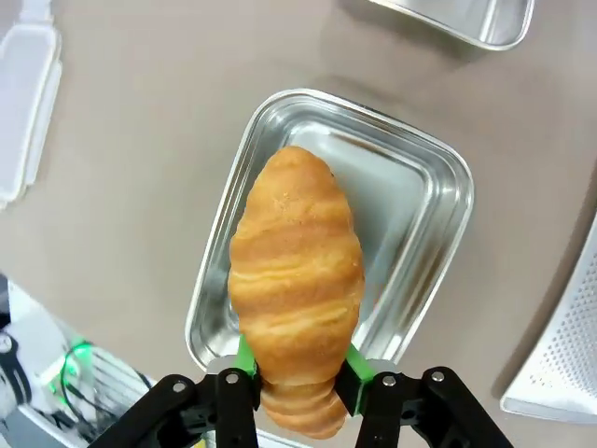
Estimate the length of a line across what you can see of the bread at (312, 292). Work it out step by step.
True span ≈ 4.6 cm
Opposite edges: (229, 288), (361, 295)
Span in the image = √((361 − 229)² + (295 − 288)²) = 132 px
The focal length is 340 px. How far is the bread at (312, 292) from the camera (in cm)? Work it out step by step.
Distance = focal length × true span ÷ span in the image = 340 × 4.6 ÷ 132 = 11.8 cm
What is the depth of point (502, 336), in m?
0.230
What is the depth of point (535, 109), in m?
0.190
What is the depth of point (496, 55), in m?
0.186
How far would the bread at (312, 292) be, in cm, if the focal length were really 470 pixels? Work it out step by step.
Distance = focal length × true span ÷ span in the image = 470 × 4.6 ÷ 132 = 16.4 cm
